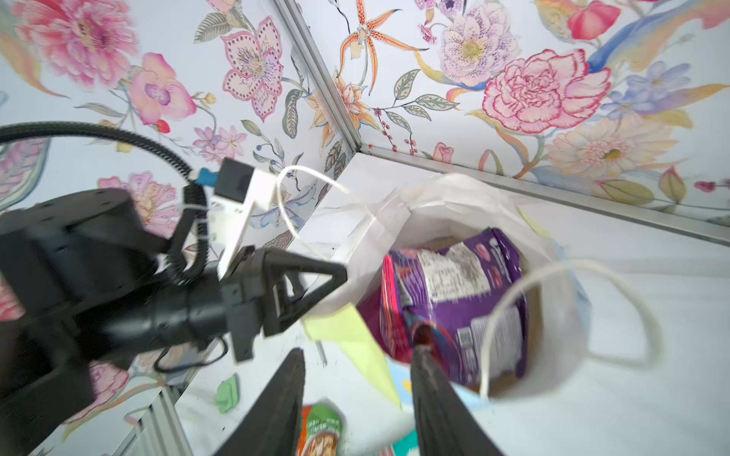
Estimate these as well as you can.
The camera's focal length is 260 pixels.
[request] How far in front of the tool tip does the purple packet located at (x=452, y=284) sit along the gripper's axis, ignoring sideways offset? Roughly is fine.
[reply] 11 cm more.
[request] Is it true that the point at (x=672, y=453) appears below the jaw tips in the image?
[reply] Yes.
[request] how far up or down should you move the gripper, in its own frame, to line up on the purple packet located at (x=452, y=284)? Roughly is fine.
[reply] You'd move 6 cm down.
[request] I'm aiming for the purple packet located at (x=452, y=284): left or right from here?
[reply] I'd say right.
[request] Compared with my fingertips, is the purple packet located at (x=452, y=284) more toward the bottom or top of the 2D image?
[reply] The purple packet located at (x=452, y=284) is nearer the top of the 2D image than the fingertips.
